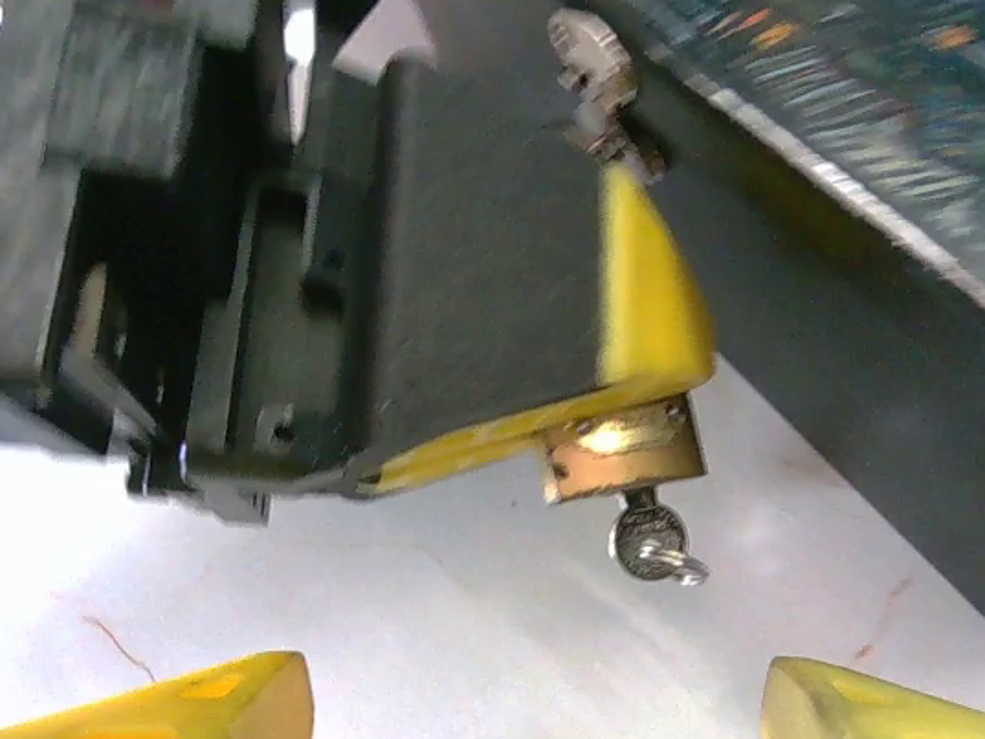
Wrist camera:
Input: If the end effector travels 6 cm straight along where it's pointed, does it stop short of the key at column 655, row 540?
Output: No.
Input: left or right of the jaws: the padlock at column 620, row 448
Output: right
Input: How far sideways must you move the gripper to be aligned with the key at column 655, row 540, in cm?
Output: right by 2.1
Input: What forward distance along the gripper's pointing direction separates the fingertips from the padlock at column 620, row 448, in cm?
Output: 4.1
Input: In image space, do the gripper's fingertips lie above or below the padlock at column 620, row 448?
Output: Below.
